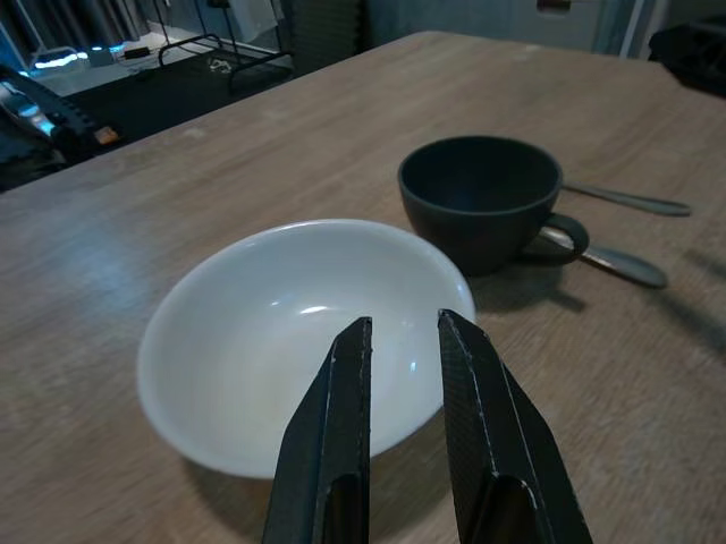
Measured from the camera, is pixel 20,223 farther than pixel 547,468? (yes/no)
yes
how far away is pixel 597,370 from the camera in this shot
Reply in plain English.
Estimated at 24.4 cm.
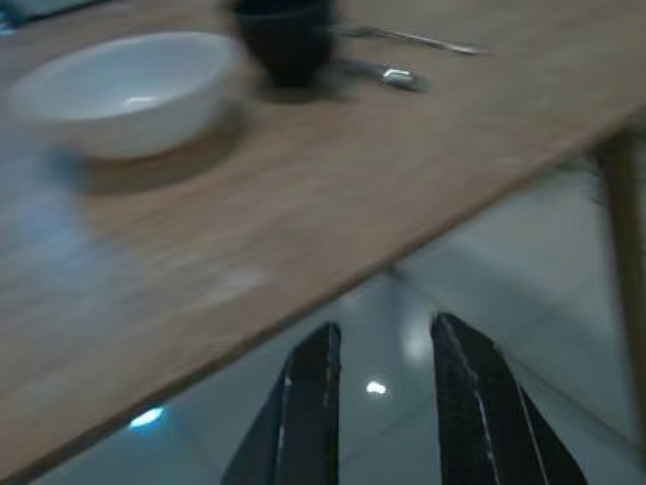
Measured from the camera, is pixel 78,411 farther than pixel 120,277? (yes/no)
no
how far away is pixel 418,80 from the camera in this shot
Reply in plain English.
Estimated at 50.0 cm.
